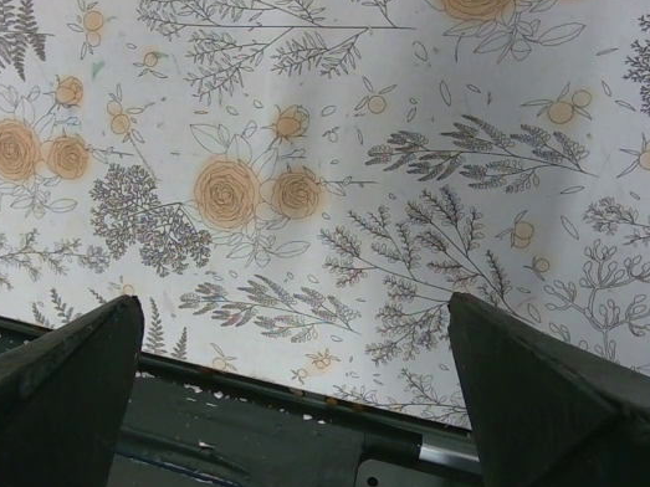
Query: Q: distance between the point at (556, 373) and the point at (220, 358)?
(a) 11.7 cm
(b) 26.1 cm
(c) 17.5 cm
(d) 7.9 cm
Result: b
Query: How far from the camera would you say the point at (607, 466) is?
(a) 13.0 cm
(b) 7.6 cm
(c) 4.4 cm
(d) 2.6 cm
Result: b
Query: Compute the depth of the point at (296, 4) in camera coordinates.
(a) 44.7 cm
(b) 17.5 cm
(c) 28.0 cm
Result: c
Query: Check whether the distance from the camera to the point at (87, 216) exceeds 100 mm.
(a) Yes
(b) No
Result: a
